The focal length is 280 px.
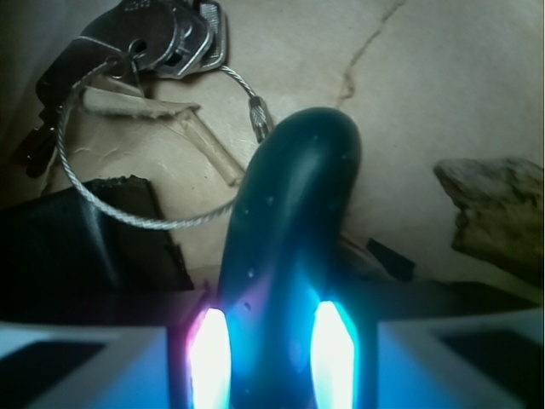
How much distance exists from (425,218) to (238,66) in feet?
0.210

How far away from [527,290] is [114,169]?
4.66 inches

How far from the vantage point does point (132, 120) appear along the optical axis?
80 millimetres

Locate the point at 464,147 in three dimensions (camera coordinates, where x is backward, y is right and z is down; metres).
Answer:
(-0.068, 0.052, -0.015)

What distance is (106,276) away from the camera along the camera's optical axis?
62 mm

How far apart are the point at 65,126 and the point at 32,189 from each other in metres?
0.025

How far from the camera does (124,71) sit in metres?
0.074

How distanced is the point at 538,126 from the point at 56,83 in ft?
0.424

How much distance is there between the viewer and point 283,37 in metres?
0.074

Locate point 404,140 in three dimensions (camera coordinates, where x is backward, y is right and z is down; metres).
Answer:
(-0.070, 0.037, -0.017)

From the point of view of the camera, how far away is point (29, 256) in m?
0.065

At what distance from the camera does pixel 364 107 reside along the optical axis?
72 mm

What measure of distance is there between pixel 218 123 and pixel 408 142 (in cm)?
5.0

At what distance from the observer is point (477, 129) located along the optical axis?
0.067 meters

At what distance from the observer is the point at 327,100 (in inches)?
2.88

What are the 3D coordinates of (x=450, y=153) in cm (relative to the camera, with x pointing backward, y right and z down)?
(-6.9, 4.9, -1.4)

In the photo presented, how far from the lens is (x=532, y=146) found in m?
0.065

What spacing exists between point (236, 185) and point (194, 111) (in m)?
0.024
